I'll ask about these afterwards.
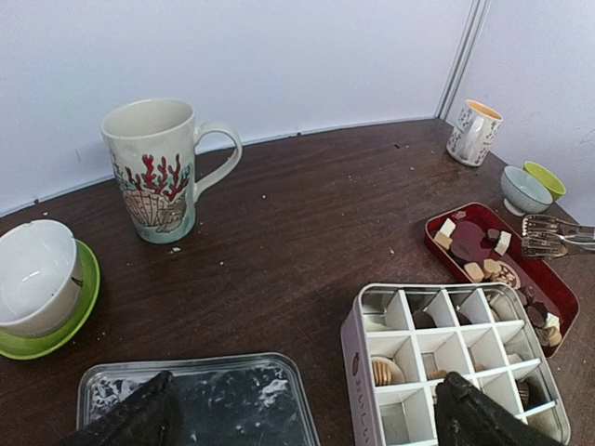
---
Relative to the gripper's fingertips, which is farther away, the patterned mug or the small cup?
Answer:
The small cup
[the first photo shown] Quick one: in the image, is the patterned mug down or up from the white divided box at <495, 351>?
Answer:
Up
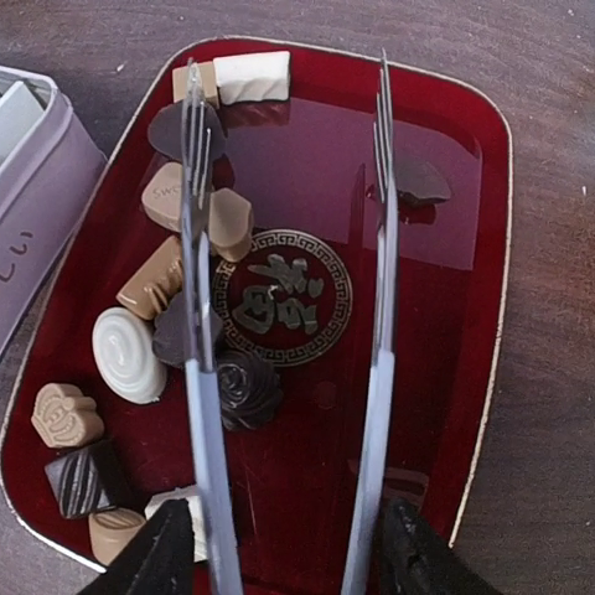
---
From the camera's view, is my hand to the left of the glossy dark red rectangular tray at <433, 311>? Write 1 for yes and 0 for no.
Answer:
1
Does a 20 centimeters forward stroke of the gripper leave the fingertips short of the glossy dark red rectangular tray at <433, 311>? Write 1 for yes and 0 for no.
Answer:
0
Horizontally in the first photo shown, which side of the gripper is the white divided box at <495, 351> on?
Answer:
Right
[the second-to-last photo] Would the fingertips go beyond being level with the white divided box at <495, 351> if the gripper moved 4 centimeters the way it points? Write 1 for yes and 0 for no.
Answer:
0
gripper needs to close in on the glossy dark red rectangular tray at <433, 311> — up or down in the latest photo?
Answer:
Up
